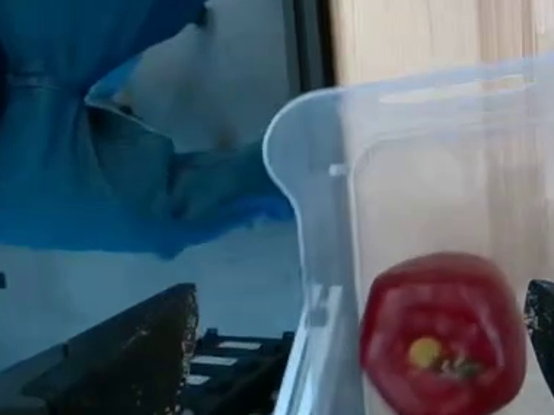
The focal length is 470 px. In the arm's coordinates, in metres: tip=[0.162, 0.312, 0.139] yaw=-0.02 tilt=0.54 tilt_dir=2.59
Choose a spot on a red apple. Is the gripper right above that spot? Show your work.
Red apple: at (443, 338)
Where the gripper would land: (439, 256)
Offset right in the image ≈ 0.006 m
Offset up in the image ≈ -0.027 m
Image right, in the arm's axes = (cos(yaw), sin(yaw)) = (cos(-0.02), sin(-0.02)) = (1.000, -0.020)
Image up, in the arm's axes = (-sin(yaw), cos(yaw)) = (0.020, 1.000)
Move = offset right × image right + offset up × image up = 0.006 × (1.000, -0.020) + (-0.027) × (0.020, 1.000) = (0.005, -0.027) m
New position = tip + move = (0.162, 0.312) + (0.005, -0.027) = (0.167, 0.285) m
Length of the move = √(0.005² + (-0.027)²) = 0.027 m
Lined up (within 0.02 m)? 0.027 ≥ 0.02, so no
